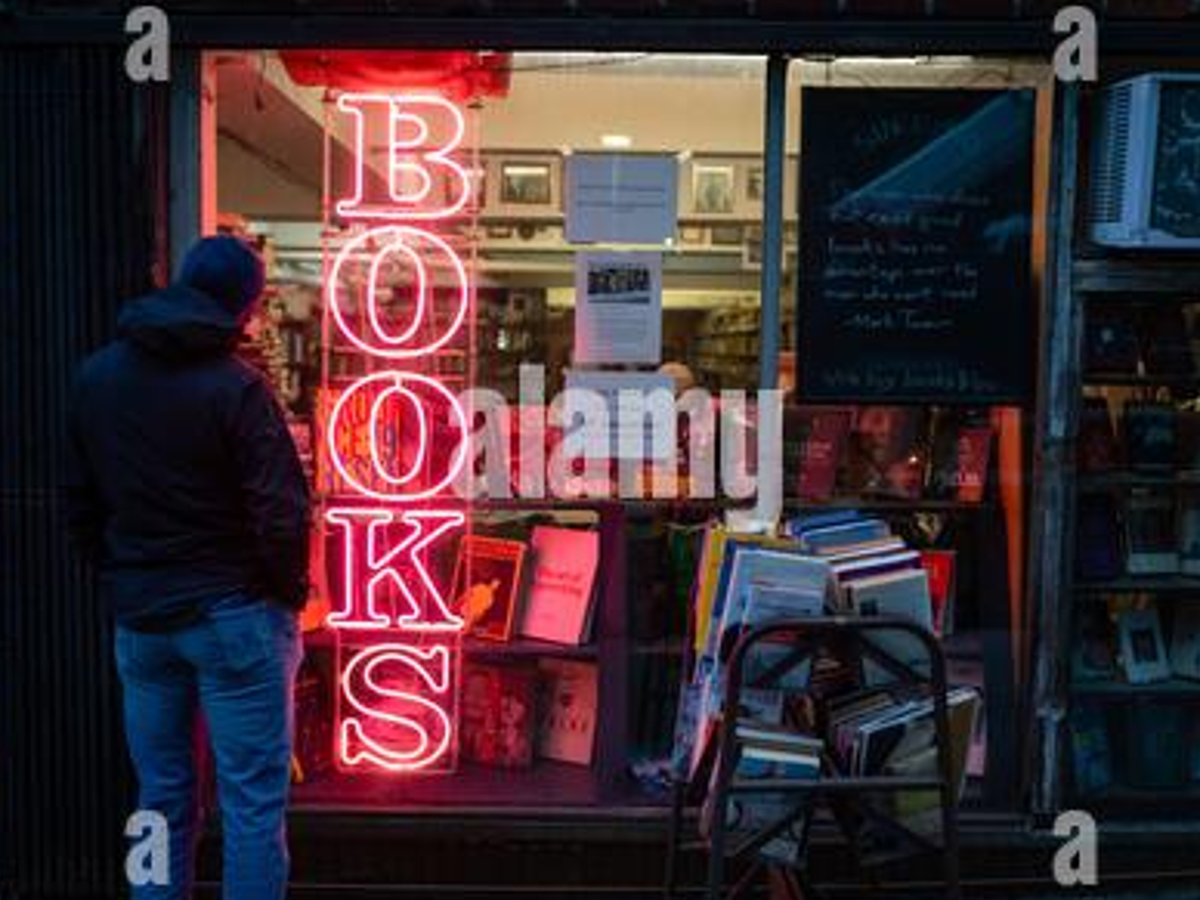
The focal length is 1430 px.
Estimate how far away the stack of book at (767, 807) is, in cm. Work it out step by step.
Edge pixels: (796, 733), (766, 861)
True span ≈ 31.0 cm
Span in pixels = √((796 - 766)² + (861 - 733)²) = 131 px
Depth = focal length × true span / span in pixels = 1430 × 31.0 / 131 = 338.4 cm
